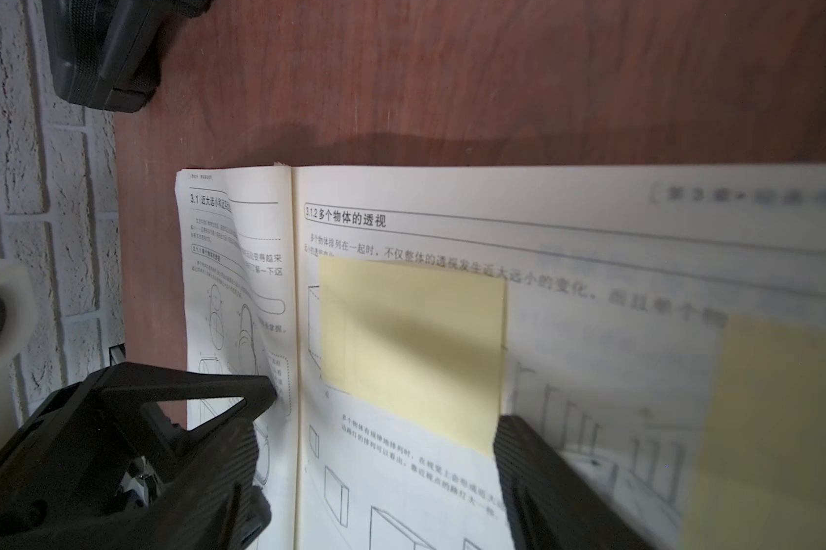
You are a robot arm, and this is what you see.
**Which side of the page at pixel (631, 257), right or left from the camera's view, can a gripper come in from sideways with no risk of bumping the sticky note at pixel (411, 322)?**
right

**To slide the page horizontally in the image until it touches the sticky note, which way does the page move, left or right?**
left

